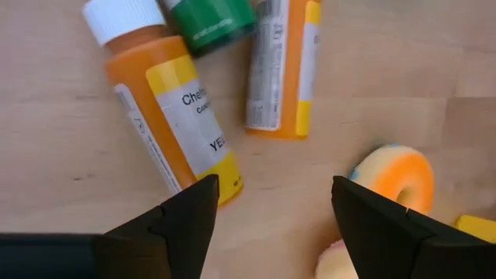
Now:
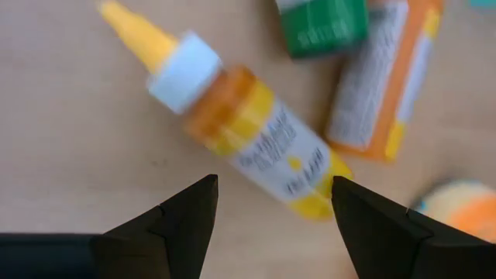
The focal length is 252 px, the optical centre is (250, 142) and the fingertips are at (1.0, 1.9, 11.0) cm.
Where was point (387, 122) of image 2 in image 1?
[291, 104]
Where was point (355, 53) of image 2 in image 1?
[255, 45]
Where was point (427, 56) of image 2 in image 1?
[317, 41]
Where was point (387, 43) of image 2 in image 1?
[277, 33]
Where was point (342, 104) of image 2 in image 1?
[252, 94]
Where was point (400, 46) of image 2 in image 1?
[288, 35]
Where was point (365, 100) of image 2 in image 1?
[269, 87]
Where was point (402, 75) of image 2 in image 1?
[297, 61]
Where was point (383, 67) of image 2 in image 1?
[278, 55]
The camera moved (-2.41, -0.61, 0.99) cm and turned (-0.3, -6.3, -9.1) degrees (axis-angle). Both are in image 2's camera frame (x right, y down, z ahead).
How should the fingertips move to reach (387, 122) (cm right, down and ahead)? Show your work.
In image 1: (291, 104)
Lens distortion: small
Corrected for the turn = (291, 104) rotated by (0.3, 6.3, 9.1) degrees = (326, 111)
Parallax in x = 326 − 387 = -61 px
Pixels from centre = 326 − 250 = 76 px
Depth = (focal length × move right − pixels from centre × move ahead) / parallax = (252 × (-2.41) − 76 × 0.99) / (-61) = (-607.32 − 75.24) / (-61) = -682.56 / (-61) = 11.2 cm
Right of the camera = (x − centre x) × depth / focal length = (387 − 250) × 11.2 / 252 = 6.1 cm
Down from the camera = (y − centre y) × depth / focal length = (122 − 142) × 11.2 / 252 = -0.9 cm
Offset = (right, down, depth) − fingertips = (6.1, -0.9, 11.2) − (1.0, 1.9, 11.0) = (5.1, -2.8, 0.2) cm
Would closing now pinch that exact spot? no
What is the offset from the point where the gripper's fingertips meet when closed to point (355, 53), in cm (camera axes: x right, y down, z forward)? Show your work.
In image 1: (255, 45)
Lens distortion: small
Corrected for the turn = (255, 45) rotated by (0.3, 6.3, 9.1) degrees = (298, 47)
Parallax in x = 298 − 355 = -57 px
Pixels from centre = 298 − 250 = 48 px
Depth = (focal length × move right − pixels from centre × move ahead) / parallax = (252 × (-2.41) − 48 × 0.99) / (-57) = (-607.32 − 47.52) / (-57) = -654.84 / (-57) = 11.5 cm
Right of the camera = (x − centre x) × depth / focal length = (355 − 250) × 11.5 / 252 = 4.8 cm
Down from the camera = (y − centre y) × depth / focal length = (53 − 142) × 11.5 / 252 = -4.1 cm
Offset = (right, down, depth) − fingertips = (4.8, -4.1, 11.5) − (1.0, 1.9, 11.0) = (3.8, -6.0, 0.5) cm
Would closing now pinch that exact spot? no
